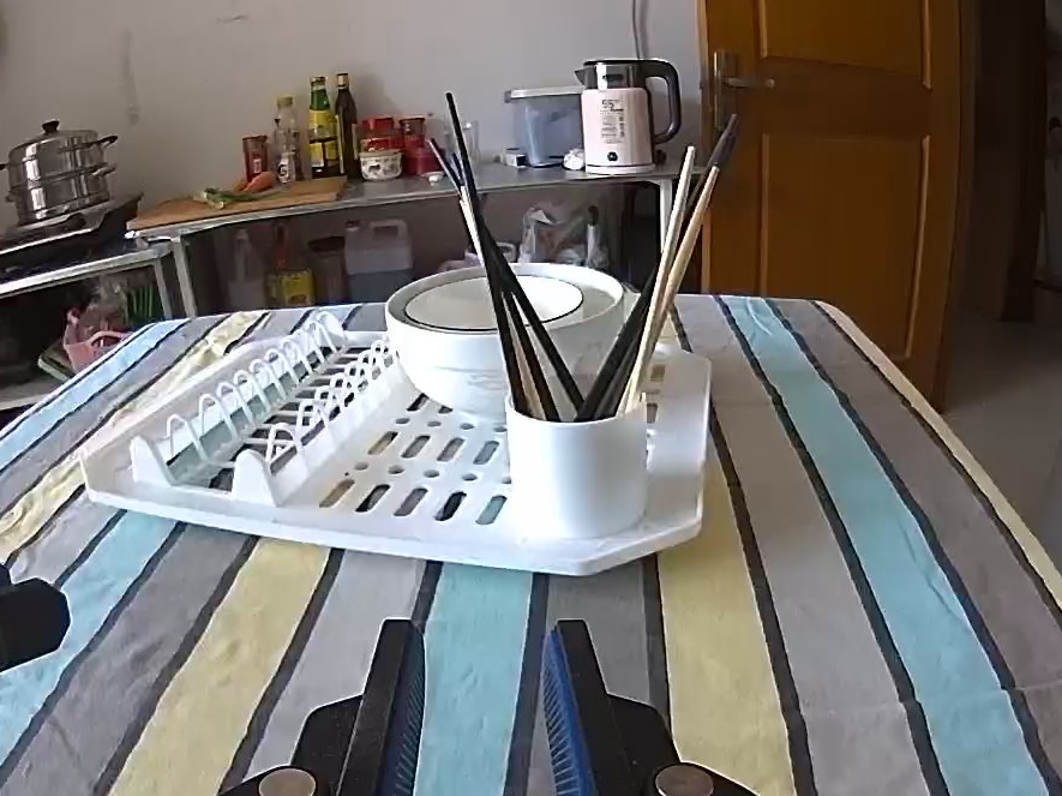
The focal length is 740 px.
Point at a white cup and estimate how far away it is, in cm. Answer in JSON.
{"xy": [579, 479], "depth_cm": 33.6}
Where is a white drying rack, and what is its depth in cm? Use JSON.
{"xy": [333, 452], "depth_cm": 45.6}
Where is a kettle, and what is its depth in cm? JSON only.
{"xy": [618, 111], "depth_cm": 133.4}
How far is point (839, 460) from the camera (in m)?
0.415
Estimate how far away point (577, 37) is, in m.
1.644
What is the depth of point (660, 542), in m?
0.331
